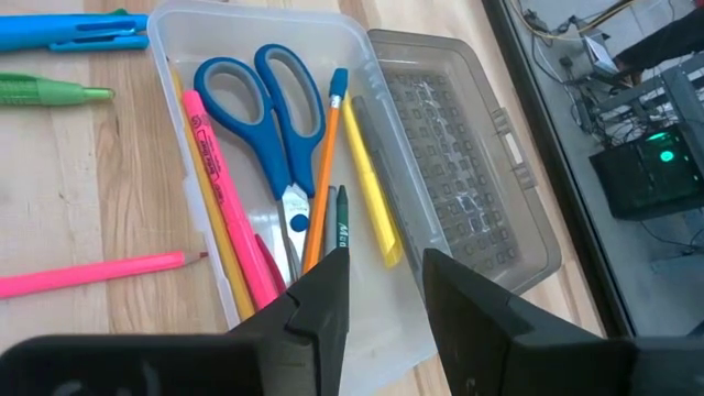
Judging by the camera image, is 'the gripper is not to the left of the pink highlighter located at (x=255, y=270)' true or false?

True

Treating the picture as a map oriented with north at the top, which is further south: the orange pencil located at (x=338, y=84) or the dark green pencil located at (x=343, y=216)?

The dark green pencil

